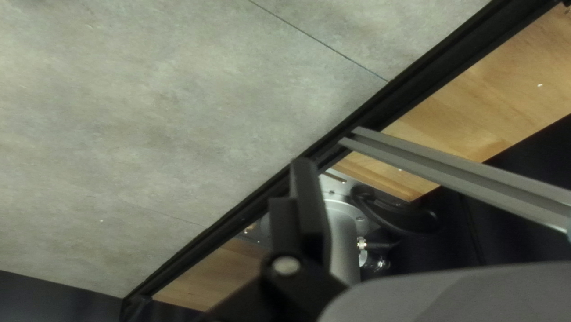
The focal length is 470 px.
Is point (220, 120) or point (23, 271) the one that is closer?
point (220, 120)

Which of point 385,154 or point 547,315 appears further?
point 385,154

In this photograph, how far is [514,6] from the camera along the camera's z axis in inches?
11.28

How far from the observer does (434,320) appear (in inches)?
2.91

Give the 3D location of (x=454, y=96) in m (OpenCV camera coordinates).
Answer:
(0.139, -0.053, 0.391)

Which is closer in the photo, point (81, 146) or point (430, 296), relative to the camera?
point (430, 296)

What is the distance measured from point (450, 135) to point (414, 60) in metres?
0.118

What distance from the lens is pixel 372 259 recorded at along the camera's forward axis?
1.915 feet

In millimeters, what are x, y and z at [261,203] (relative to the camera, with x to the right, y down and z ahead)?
(-26, 45, 506)

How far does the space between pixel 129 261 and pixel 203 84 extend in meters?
0.392

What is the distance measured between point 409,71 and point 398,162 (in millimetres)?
69

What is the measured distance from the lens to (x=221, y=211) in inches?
21.54

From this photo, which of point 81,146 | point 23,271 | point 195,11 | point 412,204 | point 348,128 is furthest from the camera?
point 23,271

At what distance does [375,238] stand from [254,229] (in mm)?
145

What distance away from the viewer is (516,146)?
45.9 centimetres

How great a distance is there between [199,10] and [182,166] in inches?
7.66

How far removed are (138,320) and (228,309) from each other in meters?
0.795

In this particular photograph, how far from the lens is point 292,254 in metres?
0.109

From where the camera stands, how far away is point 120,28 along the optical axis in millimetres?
338

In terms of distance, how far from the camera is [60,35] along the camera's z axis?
13.54 inches

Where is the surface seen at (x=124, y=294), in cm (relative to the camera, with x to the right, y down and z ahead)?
(-27.3, 22.7, 79.3)

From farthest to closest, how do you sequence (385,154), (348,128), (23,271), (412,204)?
(23,271)
(412,204)
(348,128)
(385,154)

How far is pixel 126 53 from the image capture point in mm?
356
